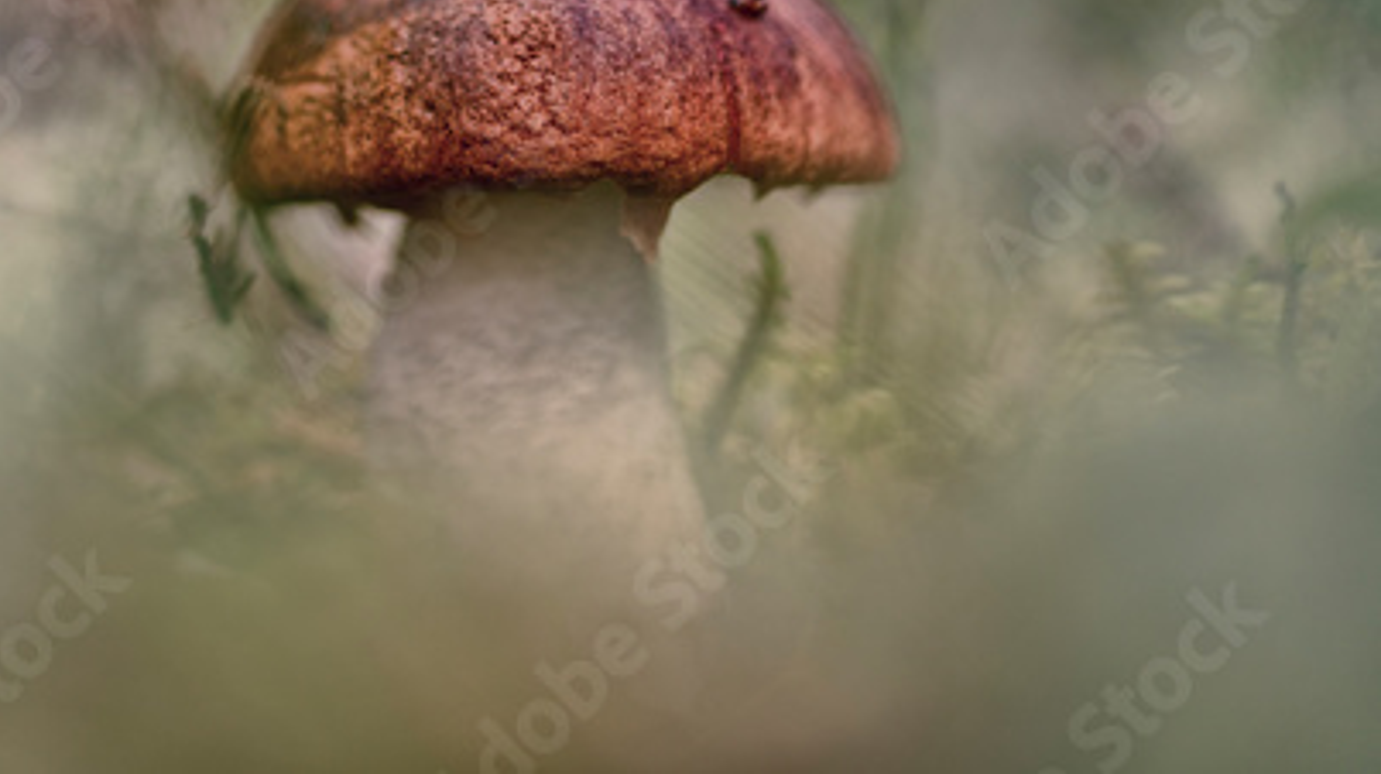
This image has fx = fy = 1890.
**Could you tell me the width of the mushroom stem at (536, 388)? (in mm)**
49 mm

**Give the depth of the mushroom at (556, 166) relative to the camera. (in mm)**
257 mm

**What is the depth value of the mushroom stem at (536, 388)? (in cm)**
30 cm

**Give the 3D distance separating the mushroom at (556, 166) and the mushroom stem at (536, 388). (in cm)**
5 cm

